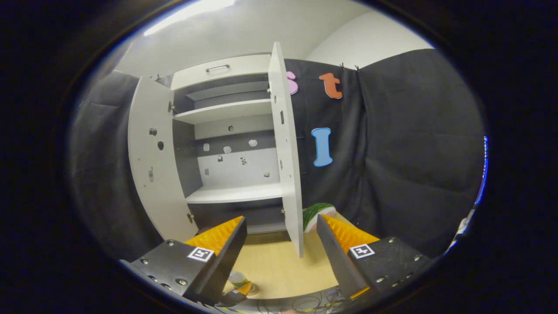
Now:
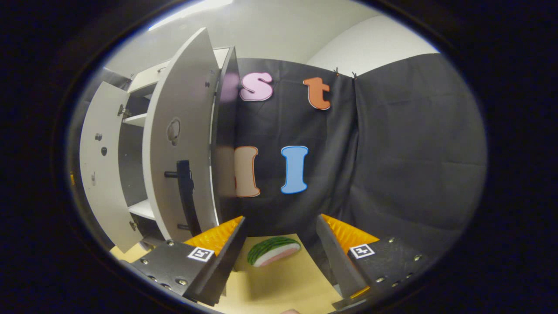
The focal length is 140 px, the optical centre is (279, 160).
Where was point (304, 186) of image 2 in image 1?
[330, 160]
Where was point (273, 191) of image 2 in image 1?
[308, 165]
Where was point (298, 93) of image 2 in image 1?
[317, 87]
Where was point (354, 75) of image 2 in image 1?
[356, 68]
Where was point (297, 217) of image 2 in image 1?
[328, 187]
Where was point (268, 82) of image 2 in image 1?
[293, 79]
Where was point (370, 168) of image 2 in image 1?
[379, 142]
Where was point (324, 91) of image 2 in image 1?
[336, 84]
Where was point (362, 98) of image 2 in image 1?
[366, 87]
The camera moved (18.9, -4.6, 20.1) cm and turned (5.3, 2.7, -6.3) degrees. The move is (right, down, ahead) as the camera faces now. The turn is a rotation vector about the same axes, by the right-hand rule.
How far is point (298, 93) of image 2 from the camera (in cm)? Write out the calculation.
Same point in image 1: (317, 87)
Lens distortion: too large to triangulate
Depth ≈ 76.1 cm
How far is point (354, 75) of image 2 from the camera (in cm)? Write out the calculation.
Same point in image 1: (356, 68)
Lens distortion: too large to triangulate
Depth ≈ 82.1 cm
